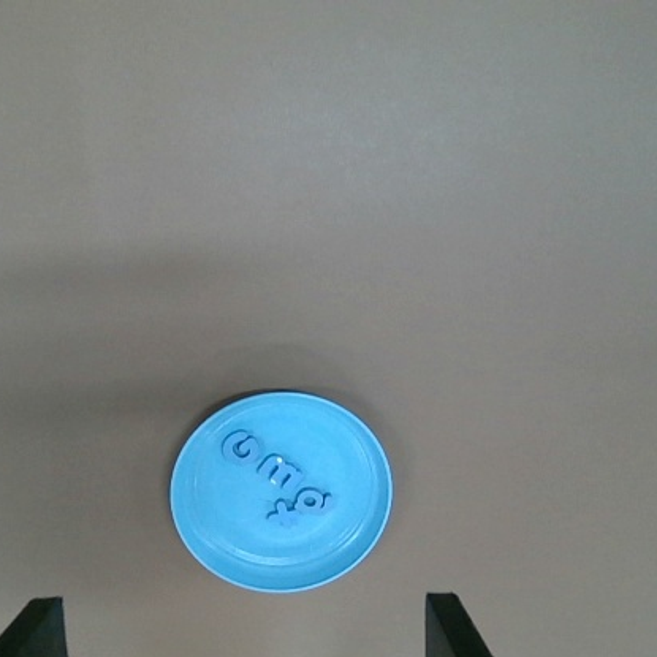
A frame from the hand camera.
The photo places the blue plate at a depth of 22 inches.
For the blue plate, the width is 8 inches.
